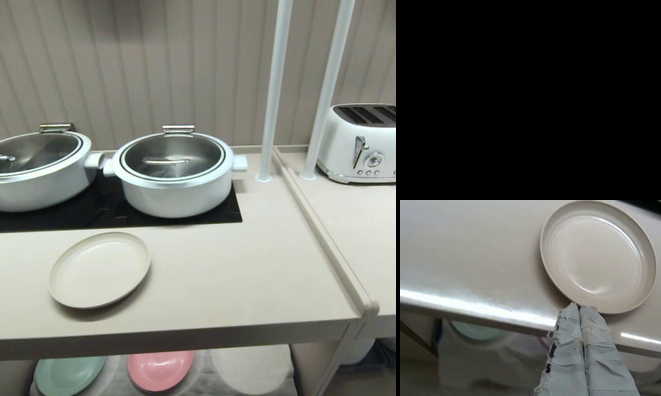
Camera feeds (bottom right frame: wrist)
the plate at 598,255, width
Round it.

8 inches

